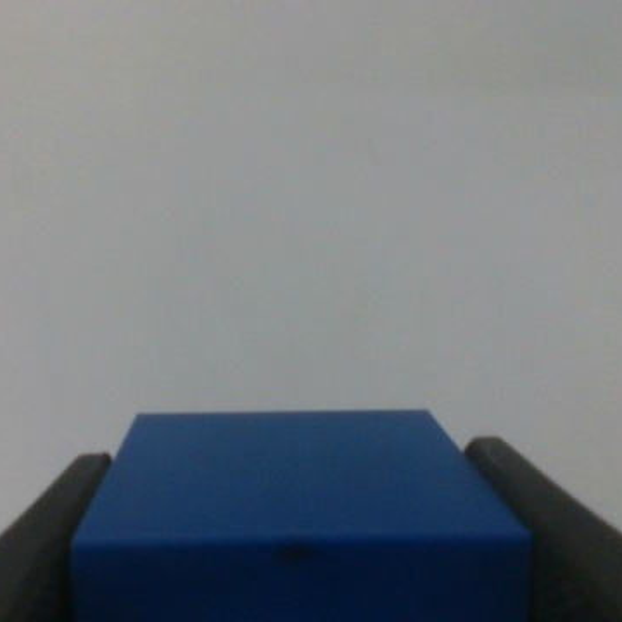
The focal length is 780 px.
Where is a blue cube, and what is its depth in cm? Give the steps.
Location: (280, 517)
Edges: (85, 516), (512, 516)
Span in the image = 512 - 85 = 427 px
True span ≈ 5.3 cm
Depth = focal length × true span / span in the image = 780 × 5.3 / 427 = 9.7 cm
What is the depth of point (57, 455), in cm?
26.0
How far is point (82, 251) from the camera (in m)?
0.252
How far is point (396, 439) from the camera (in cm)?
13.4
